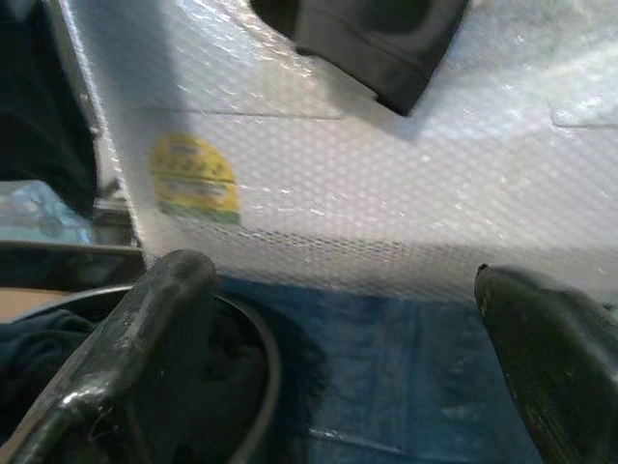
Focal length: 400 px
- camera distance: pixel <520, 222> less than pixel <323, 275>? (Y/N)
- Y
- is pixel <336, 234> nearer to camera compared to pixel <307, 423>
(Y/N)
- Y
- Compute the depth of pixel <285, 155> in camera coordinates.
- 30.9 cm
- What's the depth to pixel <372, 285>?
- 36.7 cm
- Measure how far pixel <372, 285> and pixel <567, 276> are from each other.
- 17.3 cm
- Could you estimate how far pixel <567, 276> is from the camera?
- 34.3 cm
